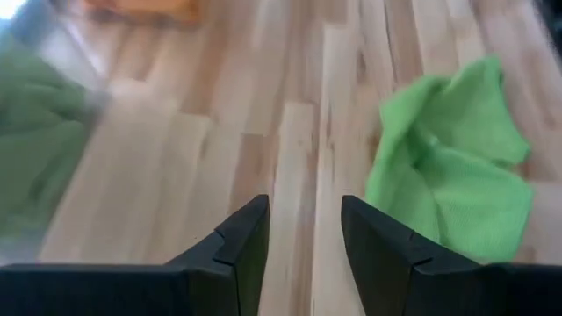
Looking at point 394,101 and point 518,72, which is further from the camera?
point 518,72

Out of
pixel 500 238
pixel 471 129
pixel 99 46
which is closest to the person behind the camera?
pixel 500 238

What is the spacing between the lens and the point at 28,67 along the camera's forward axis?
23.7 centimetres

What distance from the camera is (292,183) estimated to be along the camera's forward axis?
0.303 meters

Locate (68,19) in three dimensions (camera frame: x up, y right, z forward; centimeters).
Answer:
(20.5, -31.3, 41.0)

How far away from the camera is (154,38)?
39.7 cm

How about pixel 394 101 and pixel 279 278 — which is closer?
pixel 279 278

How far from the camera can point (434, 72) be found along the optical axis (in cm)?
37.2

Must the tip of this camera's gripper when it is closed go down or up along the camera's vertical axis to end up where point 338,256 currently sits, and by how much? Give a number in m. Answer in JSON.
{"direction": "down", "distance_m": 0.073}

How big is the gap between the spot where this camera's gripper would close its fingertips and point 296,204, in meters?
0.186

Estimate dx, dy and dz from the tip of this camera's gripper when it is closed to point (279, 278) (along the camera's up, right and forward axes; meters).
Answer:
(-0.090, -0.013, 0.153)

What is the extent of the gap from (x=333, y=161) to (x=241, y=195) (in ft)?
0.350

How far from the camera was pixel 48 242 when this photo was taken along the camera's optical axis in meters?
0.274

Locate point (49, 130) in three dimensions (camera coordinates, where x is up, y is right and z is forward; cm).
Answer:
(2.9, -22.3, 26.9)

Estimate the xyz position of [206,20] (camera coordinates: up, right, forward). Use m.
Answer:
(0.204, -0.111, 0.413)

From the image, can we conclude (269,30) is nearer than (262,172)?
No

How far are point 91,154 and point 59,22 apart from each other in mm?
133

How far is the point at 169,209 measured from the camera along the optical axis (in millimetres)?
290

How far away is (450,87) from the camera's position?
0.329 metres

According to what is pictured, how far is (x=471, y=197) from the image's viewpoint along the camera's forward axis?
268 mm

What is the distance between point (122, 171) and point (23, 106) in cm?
10.1

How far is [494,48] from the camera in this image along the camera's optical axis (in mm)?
392

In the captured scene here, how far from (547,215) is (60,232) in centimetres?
49.3

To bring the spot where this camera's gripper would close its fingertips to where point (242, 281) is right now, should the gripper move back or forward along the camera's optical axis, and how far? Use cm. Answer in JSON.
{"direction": "back", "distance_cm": 4.9}

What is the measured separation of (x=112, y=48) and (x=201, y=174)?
0.777 ft

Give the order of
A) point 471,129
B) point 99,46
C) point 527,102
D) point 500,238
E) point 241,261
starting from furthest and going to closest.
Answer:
point 99,46, point 527,102, point 471,129, point 500,238, point 241,261

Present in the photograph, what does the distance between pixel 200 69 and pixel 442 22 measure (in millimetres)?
356
